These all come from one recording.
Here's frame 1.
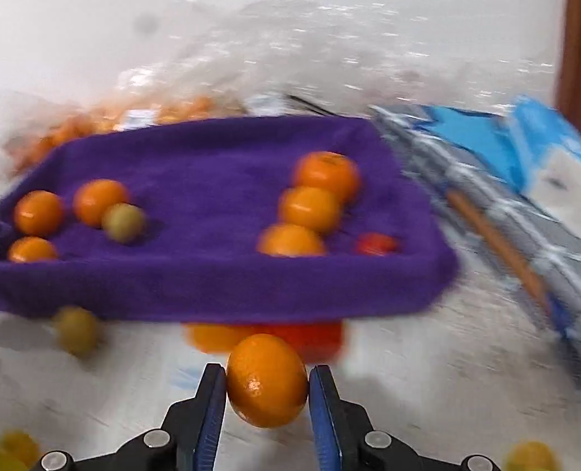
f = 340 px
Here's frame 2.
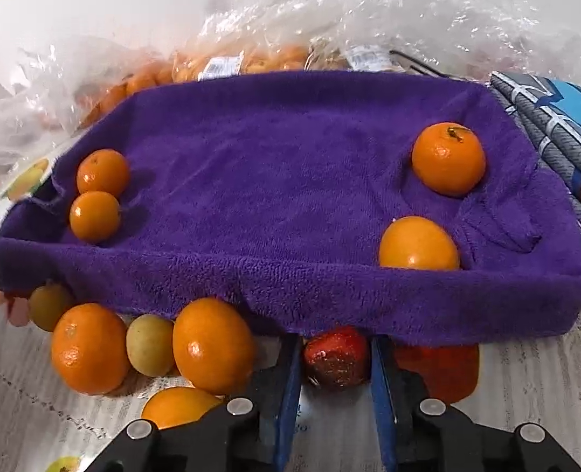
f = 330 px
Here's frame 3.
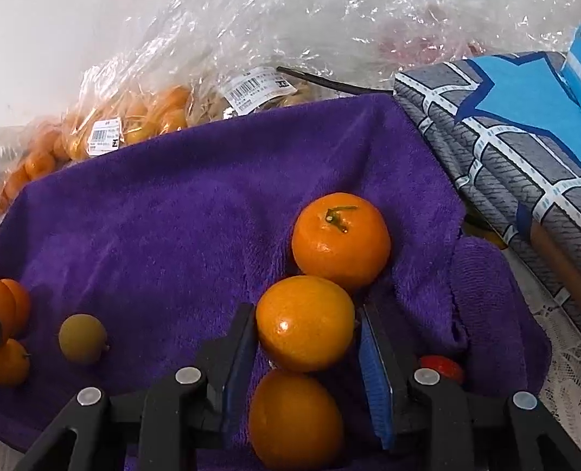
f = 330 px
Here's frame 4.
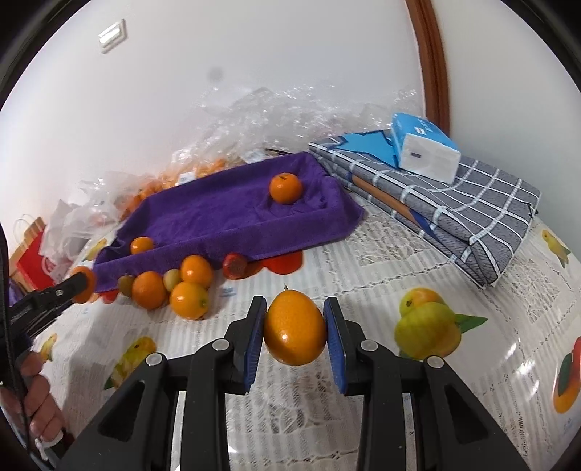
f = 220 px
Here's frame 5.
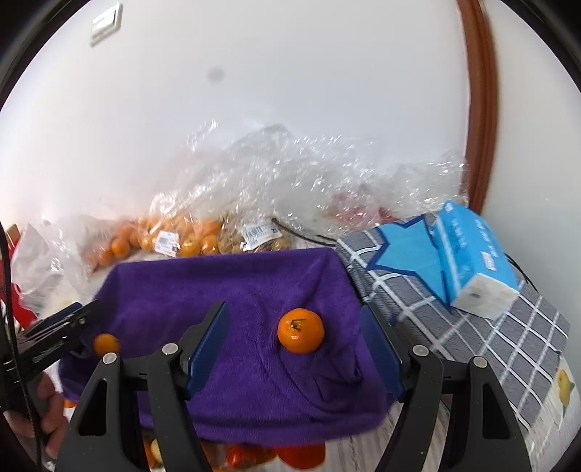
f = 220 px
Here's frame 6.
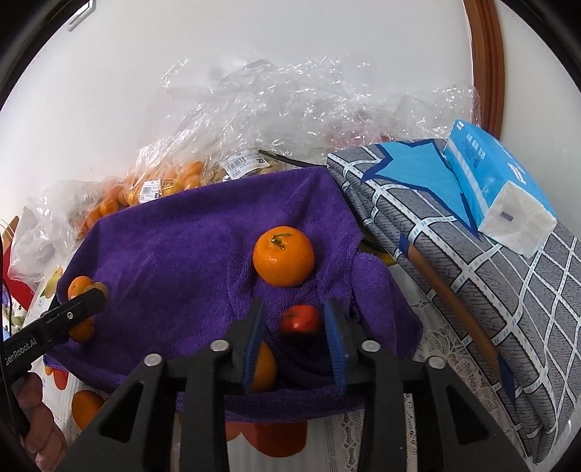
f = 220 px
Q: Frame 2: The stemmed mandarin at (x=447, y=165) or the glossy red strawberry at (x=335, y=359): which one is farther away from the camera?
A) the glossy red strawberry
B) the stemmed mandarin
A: B)
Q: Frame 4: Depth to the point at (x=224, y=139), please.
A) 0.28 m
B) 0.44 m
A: B)
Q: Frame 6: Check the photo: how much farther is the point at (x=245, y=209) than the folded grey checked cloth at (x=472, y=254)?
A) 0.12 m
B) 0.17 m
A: A)
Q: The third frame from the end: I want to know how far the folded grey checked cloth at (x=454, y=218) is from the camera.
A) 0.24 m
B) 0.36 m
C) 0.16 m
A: C)
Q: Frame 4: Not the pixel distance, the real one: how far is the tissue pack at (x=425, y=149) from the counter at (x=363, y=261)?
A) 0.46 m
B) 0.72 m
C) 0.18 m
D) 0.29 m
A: C)
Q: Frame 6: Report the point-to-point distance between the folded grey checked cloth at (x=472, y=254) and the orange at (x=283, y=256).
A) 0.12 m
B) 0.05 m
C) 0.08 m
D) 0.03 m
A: A)
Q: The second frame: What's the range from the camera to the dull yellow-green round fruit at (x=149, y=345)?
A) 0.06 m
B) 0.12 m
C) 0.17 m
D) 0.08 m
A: B)
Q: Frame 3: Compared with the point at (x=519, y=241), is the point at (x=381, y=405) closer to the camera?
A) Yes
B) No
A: A)
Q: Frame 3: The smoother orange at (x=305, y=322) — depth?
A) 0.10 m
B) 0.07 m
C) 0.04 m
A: A)
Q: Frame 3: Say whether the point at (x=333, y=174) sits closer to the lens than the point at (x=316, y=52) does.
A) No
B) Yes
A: B)
